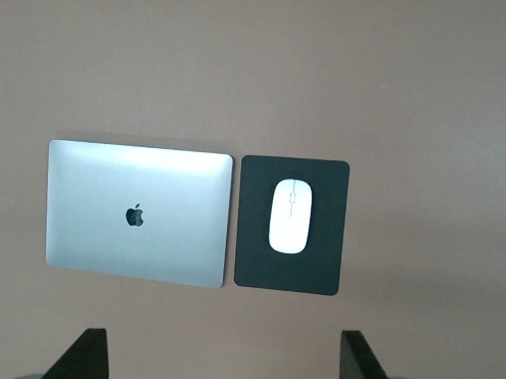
Q1. To set a cup at the far left of the pair in the image, next to which object should it go, the silver laptop or the white mouse?
A1. The silver laptop

Q2. Compared with the silver laptop, is the white mouse the object that calls for a wider grip from the robot hand?
A2. No

Q3. In this photo, which way should my eyes move to go from the white mouse to the silver laptop, right or left?
A3. Left

Q4. If one were laid flat on top of the other, which could completely hide the other from above, the silver laptop or the white mouse?
A4. The silver laptop

